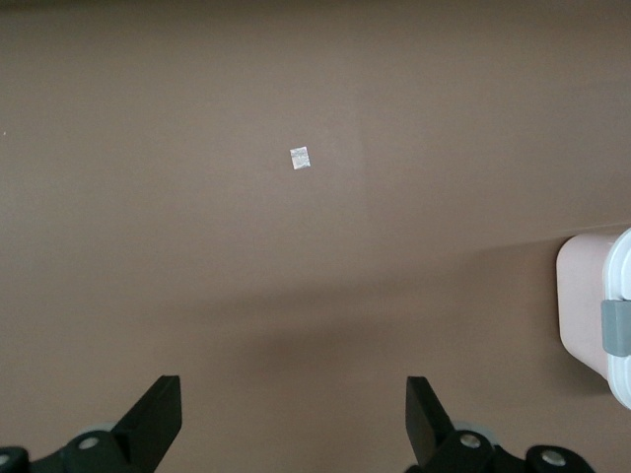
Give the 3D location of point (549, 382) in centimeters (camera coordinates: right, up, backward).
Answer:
(34.3, -21.1, -56.3)

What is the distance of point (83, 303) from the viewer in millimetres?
521

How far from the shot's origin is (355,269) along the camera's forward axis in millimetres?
528

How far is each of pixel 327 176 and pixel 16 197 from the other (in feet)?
1.349

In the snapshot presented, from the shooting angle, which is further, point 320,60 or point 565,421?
point 565,421

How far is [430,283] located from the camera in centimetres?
53.4

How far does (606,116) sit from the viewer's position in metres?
0.517

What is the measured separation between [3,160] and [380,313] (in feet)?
1.771

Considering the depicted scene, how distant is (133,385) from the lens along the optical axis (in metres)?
0.538

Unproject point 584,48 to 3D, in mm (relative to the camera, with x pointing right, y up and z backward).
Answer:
(354, 256, -505)

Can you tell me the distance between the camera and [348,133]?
19.86 inches

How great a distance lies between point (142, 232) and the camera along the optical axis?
0.511 m

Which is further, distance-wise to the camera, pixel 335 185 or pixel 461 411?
pixel 461 411

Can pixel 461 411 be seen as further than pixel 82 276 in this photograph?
Yes

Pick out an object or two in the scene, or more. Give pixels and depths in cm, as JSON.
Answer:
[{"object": "box", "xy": [584, 314], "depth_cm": 49.6}]

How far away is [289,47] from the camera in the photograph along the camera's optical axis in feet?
1.602

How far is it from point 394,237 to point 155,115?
0.355 metres

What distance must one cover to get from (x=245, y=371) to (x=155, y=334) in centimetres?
13.5
